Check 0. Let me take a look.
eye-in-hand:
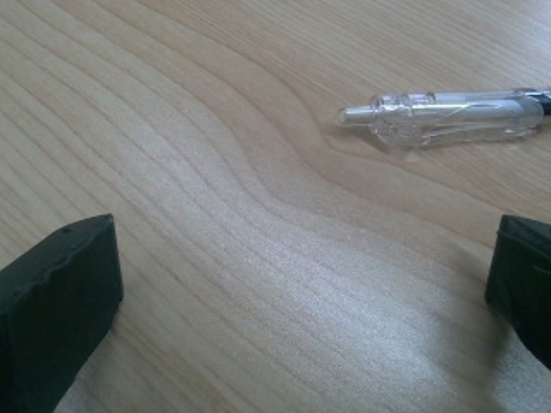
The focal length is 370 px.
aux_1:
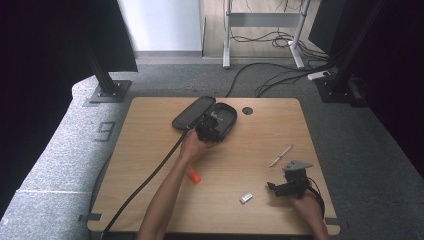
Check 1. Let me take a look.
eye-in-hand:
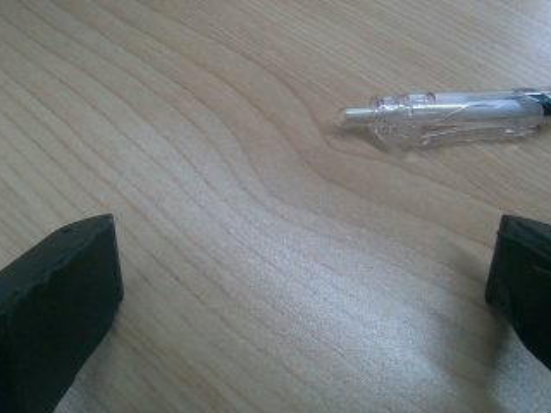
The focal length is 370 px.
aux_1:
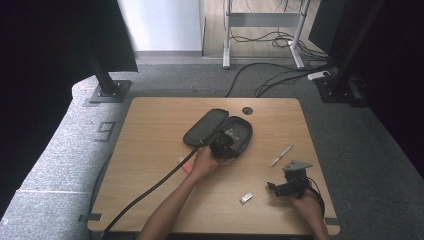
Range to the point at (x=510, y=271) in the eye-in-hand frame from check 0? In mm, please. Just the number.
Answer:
77
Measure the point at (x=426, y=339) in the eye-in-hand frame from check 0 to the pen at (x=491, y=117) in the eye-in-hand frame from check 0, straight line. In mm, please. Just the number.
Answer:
69
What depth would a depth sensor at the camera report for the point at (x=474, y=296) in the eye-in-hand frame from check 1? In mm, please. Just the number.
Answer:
96
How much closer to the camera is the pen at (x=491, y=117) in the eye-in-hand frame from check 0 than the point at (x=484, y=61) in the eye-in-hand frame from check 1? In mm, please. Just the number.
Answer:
21
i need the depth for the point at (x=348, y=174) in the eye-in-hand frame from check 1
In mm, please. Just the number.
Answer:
112
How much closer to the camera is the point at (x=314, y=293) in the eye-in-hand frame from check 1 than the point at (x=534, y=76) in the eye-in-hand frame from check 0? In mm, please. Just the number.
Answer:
34
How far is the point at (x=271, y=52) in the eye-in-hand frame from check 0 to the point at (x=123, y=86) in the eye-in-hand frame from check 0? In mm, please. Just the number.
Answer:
53
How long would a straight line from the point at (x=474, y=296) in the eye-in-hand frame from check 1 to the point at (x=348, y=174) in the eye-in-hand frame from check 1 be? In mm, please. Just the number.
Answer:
47
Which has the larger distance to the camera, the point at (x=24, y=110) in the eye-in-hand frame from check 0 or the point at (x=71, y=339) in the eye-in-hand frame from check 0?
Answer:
point at (x=24, y=110) in the eye-in-hand frame from check 0
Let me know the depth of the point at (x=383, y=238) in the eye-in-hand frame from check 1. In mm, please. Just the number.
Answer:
103
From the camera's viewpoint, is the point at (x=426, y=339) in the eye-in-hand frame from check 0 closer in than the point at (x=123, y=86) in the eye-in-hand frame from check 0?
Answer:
Yes.
